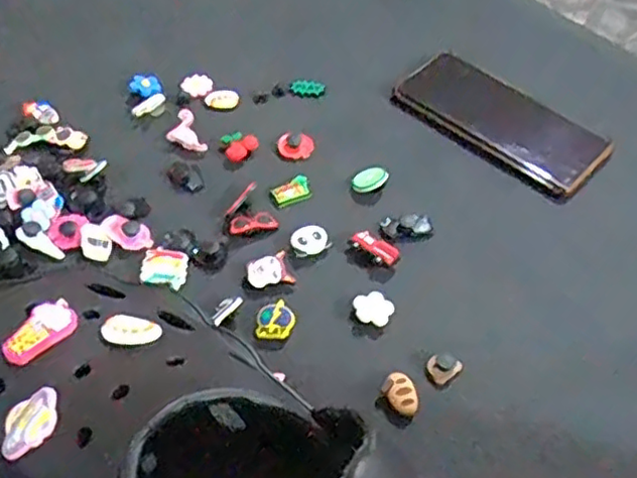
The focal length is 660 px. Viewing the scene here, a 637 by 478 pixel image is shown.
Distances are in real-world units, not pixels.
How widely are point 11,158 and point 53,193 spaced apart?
0.051m

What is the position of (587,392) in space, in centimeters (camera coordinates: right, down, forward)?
(15.5, 8.9, 38.1)

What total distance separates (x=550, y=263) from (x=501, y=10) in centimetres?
30.5

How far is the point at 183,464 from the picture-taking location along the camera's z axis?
0.283m

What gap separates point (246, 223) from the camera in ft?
1.438

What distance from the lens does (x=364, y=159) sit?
481 mm

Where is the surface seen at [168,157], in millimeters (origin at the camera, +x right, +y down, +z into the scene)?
(-109, -59, 482)

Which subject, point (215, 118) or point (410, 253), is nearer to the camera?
point (410, 253)

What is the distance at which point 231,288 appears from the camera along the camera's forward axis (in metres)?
0.407

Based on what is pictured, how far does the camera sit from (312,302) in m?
0.407

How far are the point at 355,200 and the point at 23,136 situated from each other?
249mm

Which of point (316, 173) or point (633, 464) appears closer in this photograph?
point (633, 464)

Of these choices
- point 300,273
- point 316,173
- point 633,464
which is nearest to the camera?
point 633,464

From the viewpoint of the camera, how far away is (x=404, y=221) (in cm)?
44.4

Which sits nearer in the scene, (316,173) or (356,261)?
(356,261)

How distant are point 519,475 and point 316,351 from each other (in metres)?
0.128

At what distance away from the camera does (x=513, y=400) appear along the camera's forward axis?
37.5 centimetres

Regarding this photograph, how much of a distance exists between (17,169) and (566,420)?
1.289 feet

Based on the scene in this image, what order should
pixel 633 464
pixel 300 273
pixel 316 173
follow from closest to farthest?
pixel 633 464
pixel 300 273
pixel 316 173

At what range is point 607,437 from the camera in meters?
0.367

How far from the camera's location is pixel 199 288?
408 mm

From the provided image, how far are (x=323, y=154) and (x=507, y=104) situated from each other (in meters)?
0.149

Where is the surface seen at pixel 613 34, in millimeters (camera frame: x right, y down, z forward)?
(905, -626, 2028)
